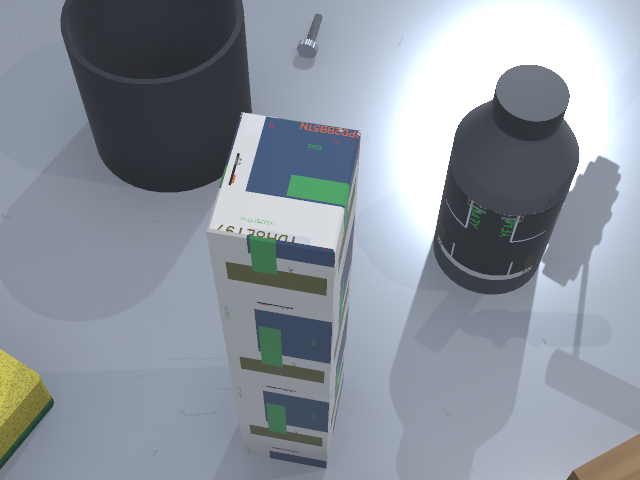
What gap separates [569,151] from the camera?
420 mm

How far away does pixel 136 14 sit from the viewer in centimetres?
52.1

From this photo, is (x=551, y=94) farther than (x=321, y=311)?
Yes

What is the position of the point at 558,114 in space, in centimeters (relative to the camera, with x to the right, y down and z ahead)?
(9.6, -5.0, 39.5)

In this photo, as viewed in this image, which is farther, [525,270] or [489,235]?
[525,270]

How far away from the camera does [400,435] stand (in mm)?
452

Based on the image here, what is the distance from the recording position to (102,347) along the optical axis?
474 millimetres

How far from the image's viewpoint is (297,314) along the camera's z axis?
12.52 inches

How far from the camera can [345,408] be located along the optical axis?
1.505ft

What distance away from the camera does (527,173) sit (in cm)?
41.3

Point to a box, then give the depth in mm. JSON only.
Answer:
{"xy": [286, 279], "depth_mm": 300}

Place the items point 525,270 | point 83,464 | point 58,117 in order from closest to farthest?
1. point 83,464
2. point 525,270
3. point 58,117

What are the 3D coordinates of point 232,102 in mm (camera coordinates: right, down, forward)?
(-43, -68, 489)

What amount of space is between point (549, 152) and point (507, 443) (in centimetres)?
13.6

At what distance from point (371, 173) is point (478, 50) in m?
0.109

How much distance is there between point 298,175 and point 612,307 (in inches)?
9.89

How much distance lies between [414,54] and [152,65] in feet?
0.494

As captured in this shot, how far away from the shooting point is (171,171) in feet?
1.656
